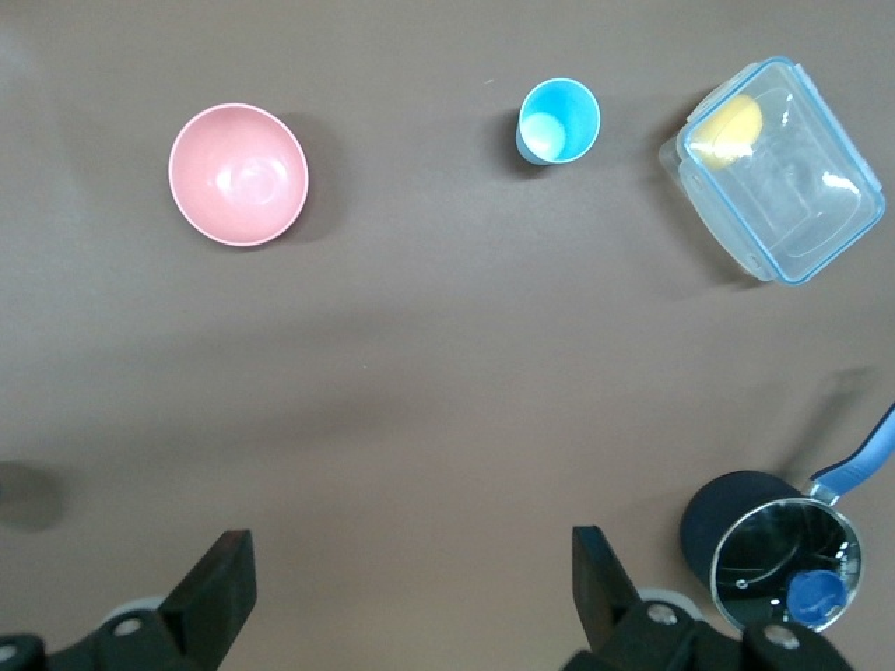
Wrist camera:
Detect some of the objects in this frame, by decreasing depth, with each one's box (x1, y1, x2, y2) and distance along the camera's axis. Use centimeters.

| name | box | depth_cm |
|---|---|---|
| blue plastic lid | [786, 570, 847, 626] | 60.8 |
| blue cup | [516, 78, 601, 165] | 56.7 |
| pink bowl | [169, 103, 308, 246] | 55.6 |
| clear plastic container | [660, 57, 885, 285] | 54.4 |
| yellow object | [689, 94, 762, 169] | 52.7 |

